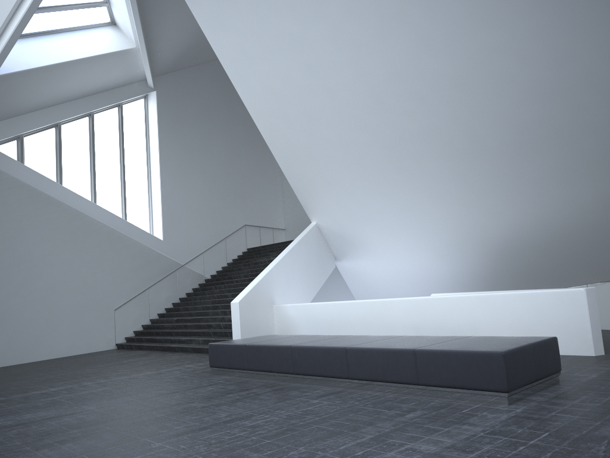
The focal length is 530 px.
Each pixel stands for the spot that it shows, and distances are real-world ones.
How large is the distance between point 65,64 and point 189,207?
7608mm

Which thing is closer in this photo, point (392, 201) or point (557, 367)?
point (557, 367)

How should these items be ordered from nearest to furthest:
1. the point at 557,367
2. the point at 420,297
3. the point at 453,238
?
1. the point at 557,367
2. the point at 420,297
3. the point at 453,238

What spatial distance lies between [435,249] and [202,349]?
7.02 metres

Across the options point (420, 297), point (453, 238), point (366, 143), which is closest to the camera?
point (420, 297)

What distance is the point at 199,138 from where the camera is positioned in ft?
73.6

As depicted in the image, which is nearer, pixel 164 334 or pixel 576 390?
pixel 576 390

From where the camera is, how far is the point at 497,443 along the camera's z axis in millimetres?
4390

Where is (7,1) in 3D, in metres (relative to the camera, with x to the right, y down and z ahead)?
(-6.52, -4.98, 11.57)

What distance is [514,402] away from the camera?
5.76 m

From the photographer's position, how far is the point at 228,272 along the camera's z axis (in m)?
21.7

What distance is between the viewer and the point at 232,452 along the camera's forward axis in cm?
471

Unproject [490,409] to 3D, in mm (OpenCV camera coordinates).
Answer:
(1944, 1894, 5534)

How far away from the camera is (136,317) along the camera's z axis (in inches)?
722

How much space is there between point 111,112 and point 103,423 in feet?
50.2

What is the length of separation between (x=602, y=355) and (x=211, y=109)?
18.9 m

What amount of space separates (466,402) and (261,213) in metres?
20.3

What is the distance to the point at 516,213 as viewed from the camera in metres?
11.9

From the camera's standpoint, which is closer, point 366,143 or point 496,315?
point 496,315

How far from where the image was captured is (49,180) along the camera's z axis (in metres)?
16.2

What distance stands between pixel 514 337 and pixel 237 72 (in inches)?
381

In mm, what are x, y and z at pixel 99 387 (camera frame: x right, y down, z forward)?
(-3555, 2750, 9151)

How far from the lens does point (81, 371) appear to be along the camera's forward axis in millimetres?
11836
